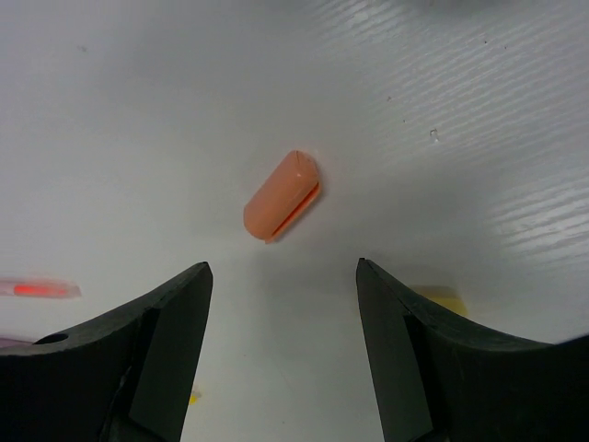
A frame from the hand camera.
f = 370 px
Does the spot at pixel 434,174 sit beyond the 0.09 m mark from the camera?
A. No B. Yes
B.

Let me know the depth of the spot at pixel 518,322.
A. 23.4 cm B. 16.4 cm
B.

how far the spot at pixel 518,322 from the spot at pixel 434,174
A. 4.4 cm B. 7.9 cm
B.

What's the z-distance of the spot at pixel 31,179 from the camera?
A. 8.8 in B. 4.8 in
A.

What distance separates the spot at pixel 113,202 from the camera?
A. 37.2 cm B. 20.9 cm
B.

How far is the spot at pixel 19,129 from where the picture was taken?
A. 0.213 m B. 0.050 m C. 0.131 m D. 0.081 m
A.

